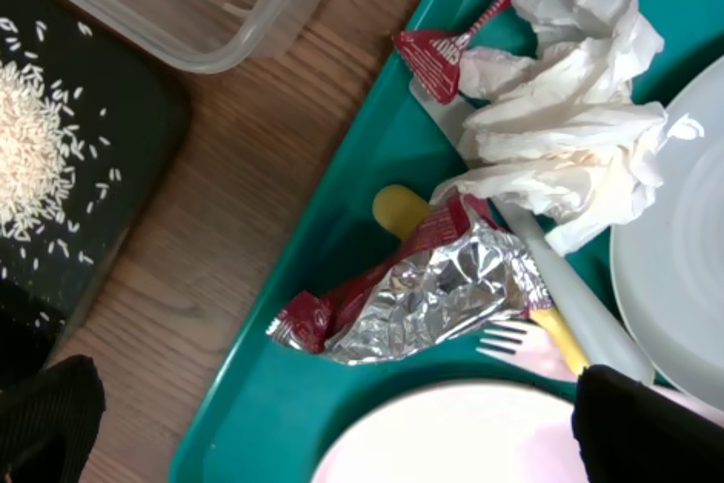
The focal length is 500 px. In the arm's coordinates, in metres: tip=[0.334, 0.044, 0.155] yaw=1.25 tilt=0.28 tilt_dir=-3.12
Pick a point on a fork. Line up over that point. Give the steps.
Fork: at (520, 345)
Spot straight below the gripper: (369, 216)
Error right in the image ~ 0.076 m
Error up in the image ~ -0.061 m
Image right, in the arm's axes = (cos(yaw), sin(yaw)) = (cos(1.25), sin(1.25)) = (0.315, 0.949)
Image up, in the arm's axes = (-sin(yaw), cos(yaw)) = (-0.949, 0.315)
Move = error right * image right + error up * image up = 0.076 * (0.315, 0.949) + (-0.061) * (-0.949, 0.315) = (0.082, 0.053) m
Goal = tip + move = (0.334, 0.044) + (0.082, 0.053) = (0.416, 0.097) m
Distance to move = sqrt(0.082**2 + 0.053**2) = 0.098 m
Lined up before moving (within 0.02 m)? 0.098 >= 0.02, so no
